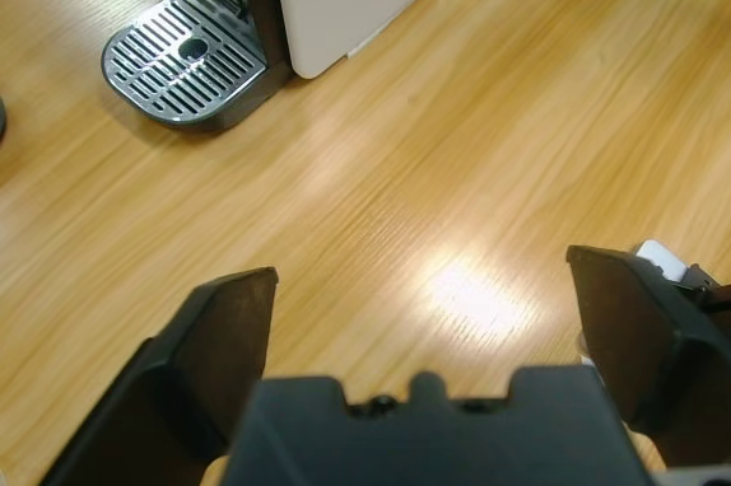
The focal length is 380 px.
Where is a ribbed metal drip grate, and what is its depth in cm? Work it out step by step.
Position in the image: (173, 62)
Edges: (130, 26), (223, 103)
Size in pixels = √((223 − 130)² + (103 − 26)²) = 121 px
Actual size ≈ 7.8 cm
Depth = focal length × actual size / size in pixels = 380 × 7.8 / 121 = 24.5 cm
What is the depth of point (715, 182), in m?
0.33
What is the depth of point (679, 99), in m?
0.34
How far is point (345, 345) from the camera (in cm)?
24.6
